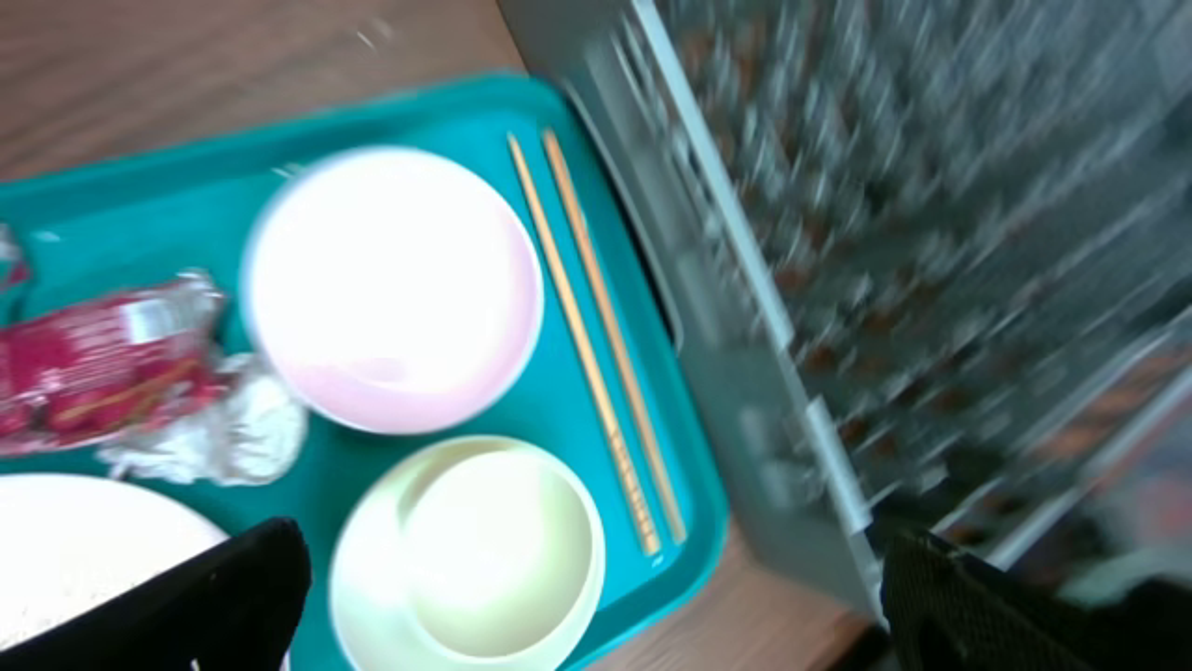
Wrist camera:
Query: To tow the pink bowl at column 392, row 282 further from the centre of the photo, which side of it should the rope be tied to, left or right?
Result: left
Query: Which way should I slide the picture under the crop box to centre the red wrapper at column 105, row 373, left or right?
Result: right
